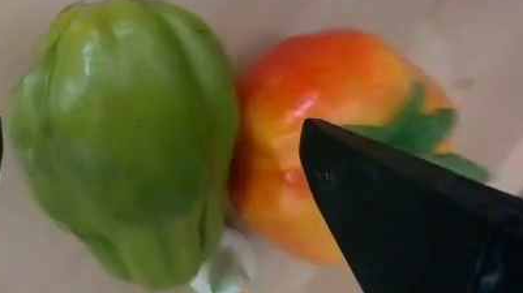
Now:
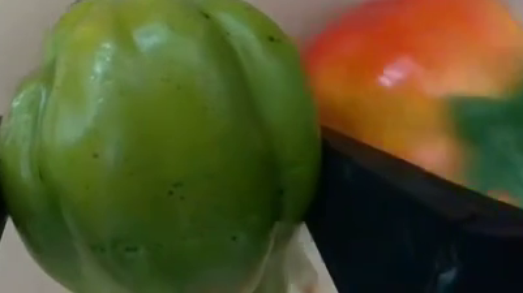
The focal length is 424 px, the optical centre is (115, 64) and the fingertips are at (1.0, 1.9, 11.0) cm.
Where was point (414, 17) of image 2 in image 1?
[320, 54]
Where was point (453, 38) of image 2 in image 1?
[348, 72]
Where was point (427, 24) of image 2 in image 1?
[329, 60]
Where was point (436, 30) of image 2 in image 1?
[336, 65]
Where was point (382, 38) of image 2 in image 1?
[297, 70]
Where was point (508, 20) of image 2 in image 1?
[389, 58]
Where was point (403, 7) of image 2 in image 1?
[313, 44]
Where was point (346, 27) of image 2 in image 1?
[272, 60]
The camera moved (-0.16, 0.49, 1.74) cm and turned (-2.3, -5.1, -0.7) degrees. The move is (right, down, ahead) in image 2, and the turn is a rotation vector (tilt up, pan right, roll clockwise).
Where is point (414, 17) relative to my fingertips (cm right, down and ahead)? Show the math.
Match in image 1: (320, 54)
Lens distortion: small
Corrected for the turn = (320, 54) rotated by (2.3, 5.1, 0.7) degrees = (369, 39)
Parallax in x = 369 - 414 = -45 px
Pixels from centre = 369 - 115 = 254 px
Depth = (focal length * move right - pixels from centre * move ahead) / parallax = (424 * (-0.16) - 254 * 1.74) / (-45) = (-67.84 - 441.96) / (-45) = -509.8 / (-45) = 11.3 cm
Right of the camera = (x - centre x) * depth / focal length = (414 - 115) * 11.3 / 424 = 8.0 cm
Down from the camera = (y - centre y) * depth / focal length = (17 - 64) * 11.3 / 424 = -1.3 cm
From the fingertips = (right, down, depth) - fingertips = (8.0, -1.3, 11.3) - (1.0, 1.9, 11.0) = (7.0, -3.2, 0.3) cm
Between the fingers? no
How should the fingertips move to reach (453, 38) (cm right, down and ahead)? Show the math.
Match in image 1: (348, 72)
Lens distortion: small
Corrected for the turn = (348, 72) rotated by (2.3, 5.1, 0.7) degrees = (400, 58)
Parallax in x = 400 - 453 = -53 px
Pixels from centre = 400 - 115 = 285 px
Depth = (focal length * move right - pixels from centre * move ahead) / parallax = (424 * (-0.16) - 285 * 1.74) / (-53) = (-67.84 - 495.9) / (-53) = -563.74 / (-53) = 10.6 cm
Right of the camera ~ 8.6 cm
Down from the camera ~ -0.7 cm
From the fingertips = (right, down, depth) - fingertips = (8.6, -0.7, 10.6) - (1.0, 1.9, 11.0) = (7.6, -2.6, -0.4) cm
Between the fingers? no
